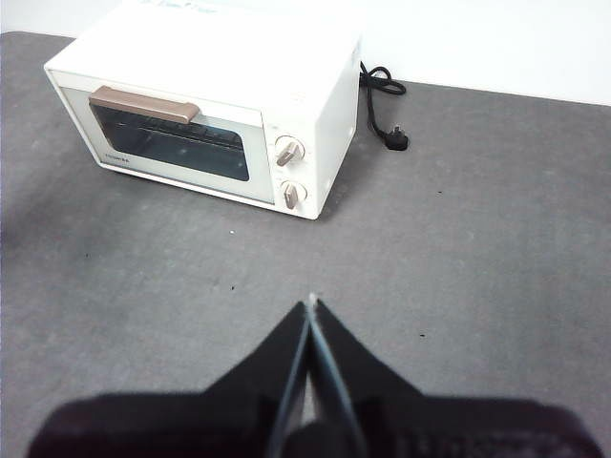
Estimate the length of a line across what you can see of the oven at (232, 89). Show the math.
Actual size ~ 40.4 cm
Edges: (64, 49), (356, 119)
Size in pixels = sqrt((356 - 64)**2 + (119 - 49)**2) = 300 px
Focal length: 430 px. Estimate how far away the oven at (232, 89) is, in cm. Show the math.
Distance from the camera = focal length * actual size / size in pixels = 430 * 40.4 / 300 = 57.9 cm
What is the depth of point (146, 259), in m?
0.594
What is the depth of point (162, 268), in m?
0.585
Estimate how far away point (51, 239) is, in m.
0.616
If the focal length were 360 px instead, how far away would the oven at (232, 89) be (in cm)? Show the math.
Distance from the camera = focal length * actual size / size in pixels = 360 * 40.4 / 300 = 48.5 cm
